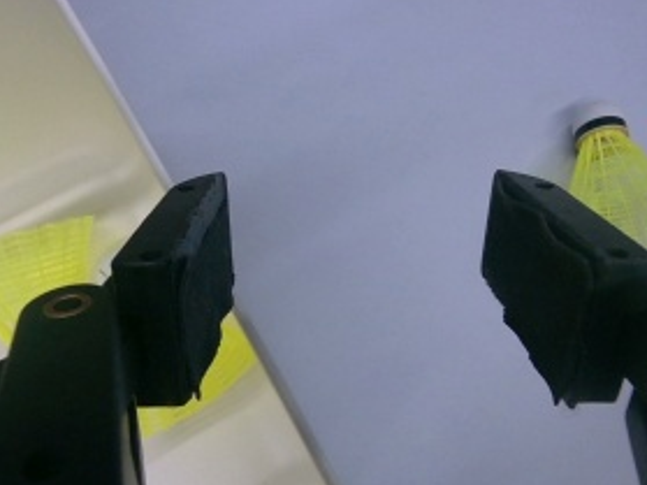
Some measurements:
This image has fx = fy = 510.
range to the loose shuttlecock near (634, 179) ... 10 inches.
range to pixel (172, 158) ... 10 inches.
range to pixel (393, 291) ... 10 inches.
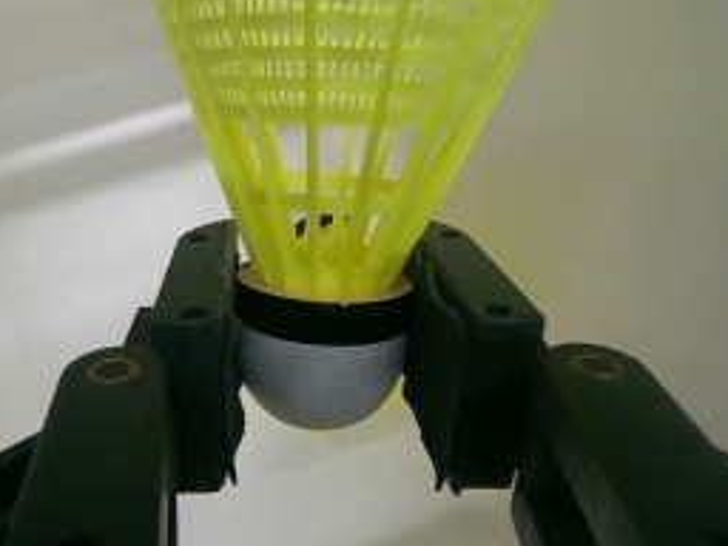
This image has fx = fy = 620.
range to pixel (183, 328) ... 3 inches.
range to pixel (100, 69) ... 8 inches.
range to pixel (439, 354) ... 3 inches.
